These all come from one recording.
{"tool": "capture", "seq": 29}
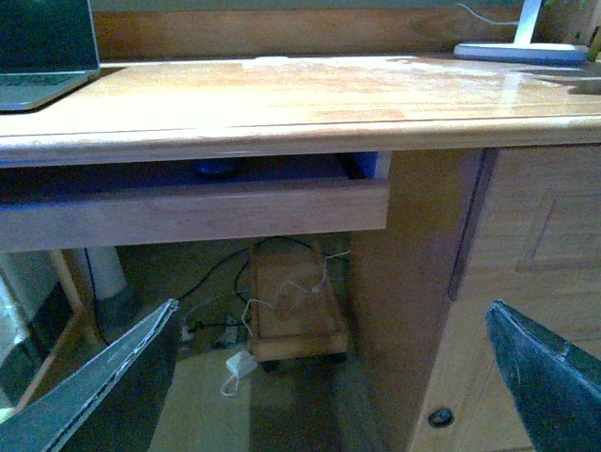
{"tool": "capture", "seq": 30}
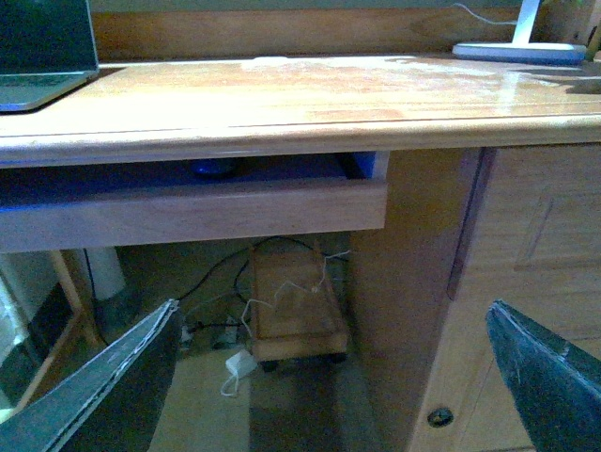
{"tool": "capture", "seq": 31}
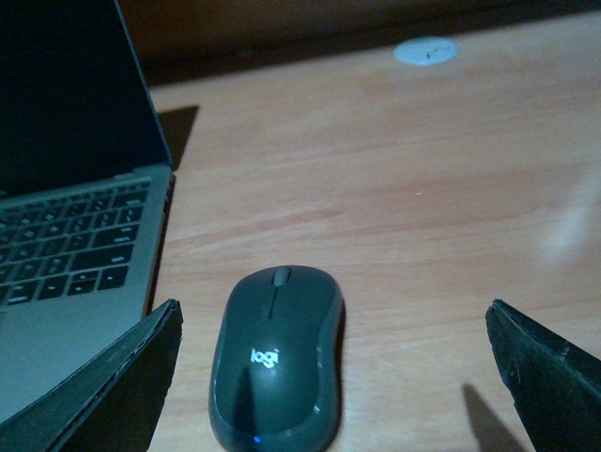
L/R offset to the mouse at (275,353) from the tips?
Left 1.9 cm
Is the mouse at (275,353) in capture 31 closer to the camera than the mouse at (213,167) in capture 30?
Yes
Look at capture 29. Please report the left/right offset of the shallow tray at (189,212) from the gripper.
Left 11.3 cm
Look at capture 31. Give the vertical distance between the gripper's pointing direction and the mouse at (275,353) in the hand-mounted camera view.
Down 6.0 cm
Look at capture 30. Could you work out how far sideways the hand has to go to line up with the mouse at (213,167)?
Left 9.1 cm
